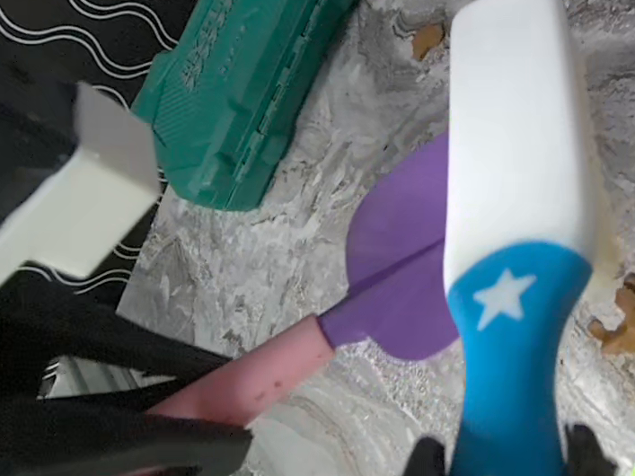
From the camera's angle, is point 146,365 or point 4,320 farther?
point 146,365

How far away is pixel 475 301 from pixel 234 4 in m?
0.435

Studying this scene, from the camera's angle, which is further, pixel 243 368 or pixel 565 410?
pixel 565 410

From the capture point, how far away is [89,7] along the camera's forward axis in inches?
24.59

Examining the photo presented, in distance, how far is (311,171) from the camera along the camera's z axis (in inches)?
18.12

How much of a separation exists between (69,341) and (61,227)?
0.072m

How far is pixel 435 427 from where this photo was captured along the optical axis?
0.323 m

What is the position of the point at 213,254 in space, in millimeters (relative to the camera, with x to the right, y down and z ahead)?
(-76, 9, 547)

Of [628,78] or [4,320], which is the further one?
[628,78]

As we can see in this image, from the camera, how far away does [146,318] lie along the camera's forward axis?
0.615 meters

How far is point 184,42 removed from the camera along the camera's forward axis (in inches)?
21.82

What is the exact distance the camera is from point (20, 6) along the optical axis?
60.2cm

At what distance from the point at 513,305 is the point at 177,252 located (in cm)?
51.7

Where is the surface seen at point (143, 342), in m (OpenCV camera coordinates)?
(-0.052, 0.030, 0.231)

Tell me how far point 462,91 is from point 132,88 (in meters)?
0.573

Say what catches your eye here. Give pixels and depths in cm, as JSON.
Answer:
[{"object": "brush", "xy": [515, 158], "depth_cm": 12.3}, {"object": "purple blade", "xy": [400, 251], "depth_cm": 23.5}]

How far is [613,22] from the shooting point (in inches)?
10.57

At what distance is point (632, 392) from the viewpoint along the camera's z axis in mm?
239
